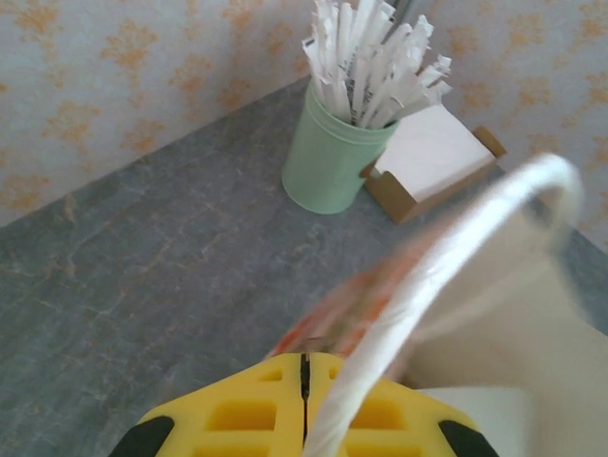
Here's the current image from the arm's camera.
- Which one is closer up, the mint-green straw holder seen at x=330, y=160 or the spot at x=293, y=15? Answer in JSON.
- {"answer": "mint-green straw holder seen at x=330, y=160"}
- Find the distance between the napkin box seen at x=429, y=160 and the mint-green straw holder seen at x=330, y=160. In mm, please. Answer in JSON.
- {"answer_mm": 184}
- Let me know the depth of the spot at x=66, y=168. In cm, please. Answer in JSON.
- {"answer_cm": 43.5}
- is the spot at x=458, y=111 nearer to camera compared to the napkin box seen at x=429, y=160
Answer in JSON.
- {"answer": false}
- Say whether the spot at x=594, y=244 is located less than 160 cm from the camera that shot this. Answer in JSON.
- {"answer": true}
